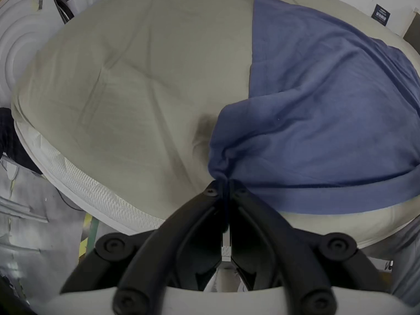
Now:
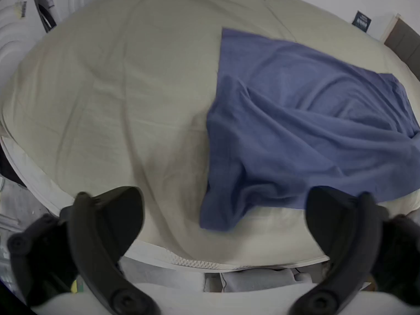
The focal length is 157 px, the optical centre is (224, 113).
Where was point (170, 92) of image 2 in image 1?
[201, 65]
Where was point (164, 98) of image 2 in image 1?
[194, 71]
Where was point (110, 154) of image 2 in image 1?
[135, 124]
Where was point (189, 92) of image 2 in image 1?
[219, 66]
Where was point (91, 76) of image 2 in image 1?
[116, 53]
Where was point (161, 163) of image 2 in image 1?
[191, 132]
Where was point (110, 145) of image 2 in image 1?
[135, 115]
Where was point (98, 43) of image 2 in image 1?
[121, 26]
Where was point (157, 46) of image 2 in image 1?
[183, 26]
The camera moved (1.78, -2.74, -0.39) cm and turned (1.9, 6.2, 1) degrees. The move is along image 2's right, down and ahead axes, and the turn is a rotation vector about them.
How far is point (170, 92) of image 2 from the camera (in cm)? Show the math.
Match in image 1: (201, 65)
Lens distortion: small
With the camera's turn undone = (201, 65) rotated by (-1.9, -6.2, -1) degrees = (183, 70)
Disparity in y = 70 - 92 = -22 px
Pixels from centre = 70 - 113 = -43 px
Depth = (focal length * move down - pixels from centre * move ahead) / disparity = (157 * (-2.74) - (-43) * (-0.39)) / (-22) = (-430.18 - 16.77) / (-22) = -446.95 / (-22) = 20.3 cm
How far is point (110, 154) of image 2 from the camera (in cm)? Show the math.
Match in image 1: (135, 124)
Lens distortion: too large to triangulate
Depth: about 14.2 cm
